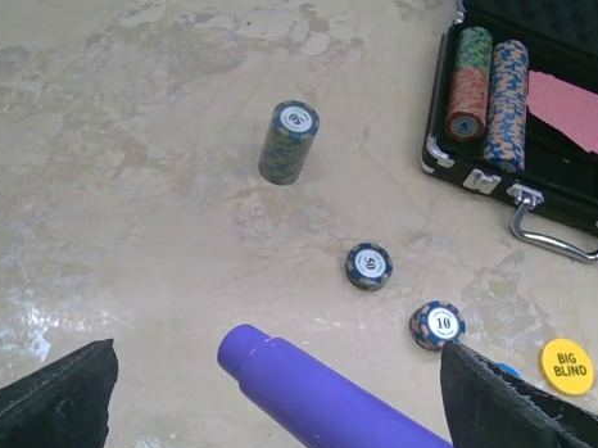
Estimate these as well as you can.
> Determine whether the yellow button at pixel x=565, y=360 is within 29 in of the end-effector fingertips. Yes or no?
Yes
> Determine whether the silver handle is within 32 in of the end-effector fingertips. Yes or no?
Yes
